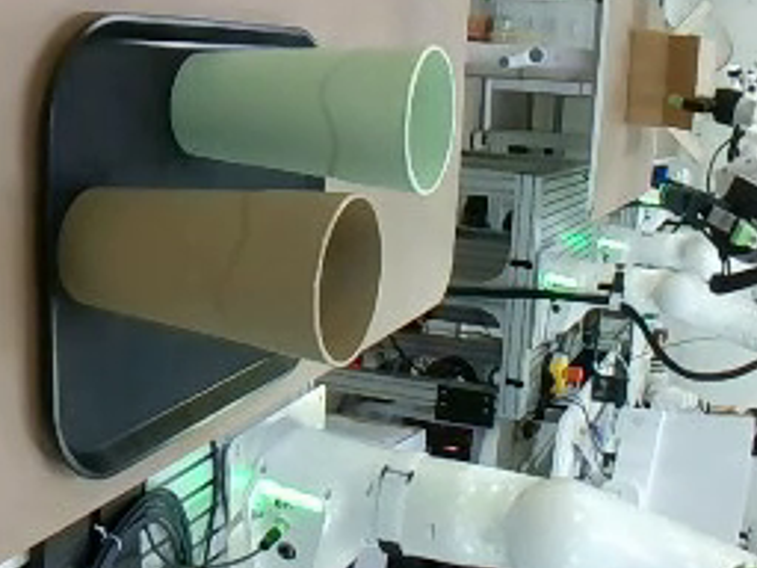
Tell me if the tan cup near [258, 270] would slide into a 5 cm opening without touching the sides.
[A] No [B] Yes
[A] No
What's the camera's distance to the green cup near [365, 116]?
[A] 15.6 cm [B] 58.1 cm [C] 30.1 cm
[B] 58.1 cm
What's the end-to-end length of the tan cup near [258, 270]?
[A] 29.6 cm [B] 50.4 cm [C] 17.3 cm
[C] 17.3 cm
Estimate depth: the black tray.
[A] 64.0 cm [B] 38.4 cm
[A] 64.0 cm
